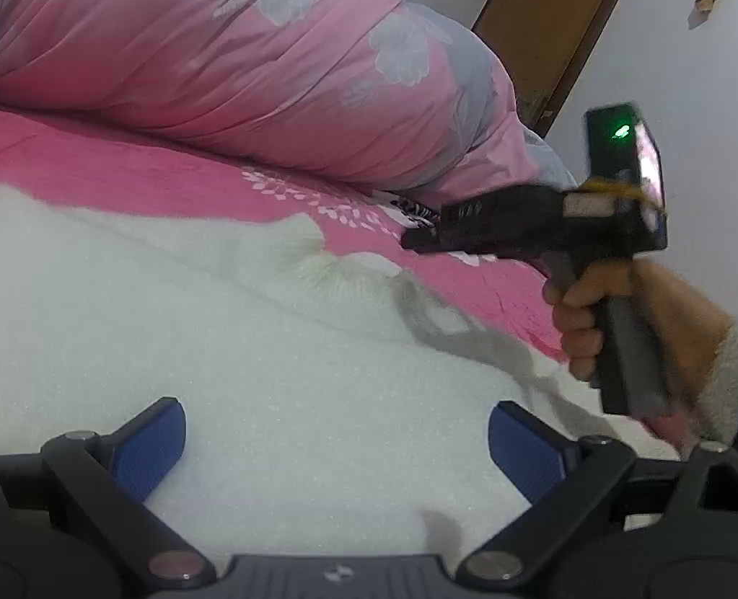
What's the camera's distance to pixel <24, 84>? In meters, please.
roughly 0.333 m
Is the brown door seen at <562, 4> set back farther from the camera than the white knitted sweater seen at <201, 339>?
yes
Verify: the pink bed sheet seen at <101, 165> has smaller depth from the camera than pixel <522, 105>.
yes
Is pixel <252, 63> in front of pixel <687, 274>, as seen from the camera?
yes
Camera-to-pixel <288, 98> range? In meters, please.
roughly 0.479 m
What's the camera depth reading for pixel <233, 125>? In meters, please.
roughly 0.470 m
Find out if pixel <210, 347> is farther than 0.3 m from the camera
no
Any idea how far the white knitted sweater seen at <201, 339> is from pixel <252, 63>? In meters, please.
roughly 0.333 m
